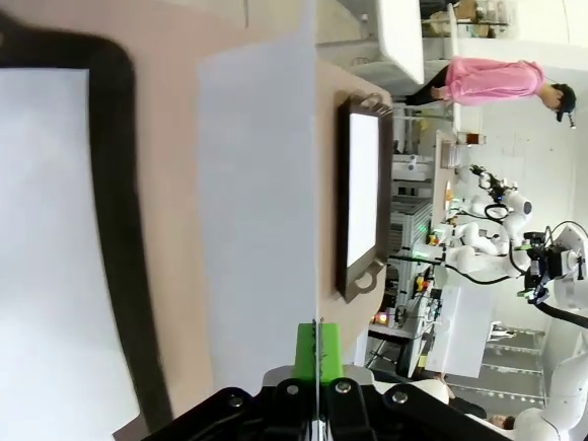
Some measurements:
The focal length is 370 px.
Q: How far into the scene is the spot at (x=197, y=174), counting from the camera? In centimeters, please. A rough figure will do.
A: 34 cm.
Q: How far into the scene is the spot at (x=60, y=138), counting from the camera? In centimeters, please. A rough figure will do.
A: 21 cm.
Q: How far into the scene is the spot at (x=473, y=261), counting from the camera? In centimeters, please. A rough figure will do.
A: 212 cm.
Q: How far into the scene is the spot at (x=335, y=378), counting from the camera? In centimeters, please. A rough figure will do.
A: 11 cm.
